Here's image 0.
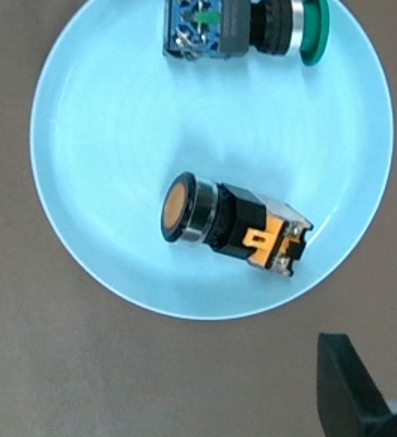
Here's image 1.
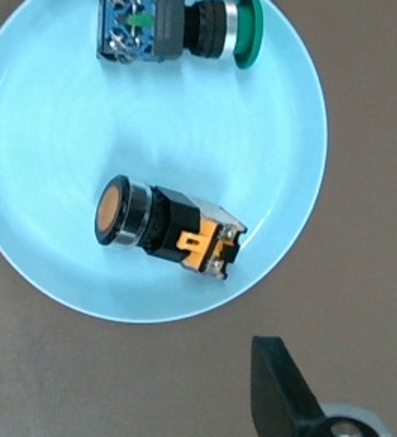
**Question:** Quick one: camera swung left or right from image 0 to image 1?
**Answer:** Right.

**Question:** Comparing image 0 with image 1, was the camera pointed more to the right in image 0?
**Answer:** No.

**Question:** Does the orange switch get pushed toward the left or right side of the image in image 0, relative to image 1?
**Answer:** Right.

